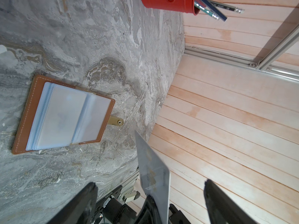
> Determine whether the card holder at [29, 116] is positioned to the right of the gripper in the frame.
no
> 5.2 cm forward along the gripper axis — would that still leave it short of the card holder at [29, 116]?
yes
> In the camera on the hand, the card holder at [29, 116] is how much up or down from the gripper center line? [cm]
1.3 cm up
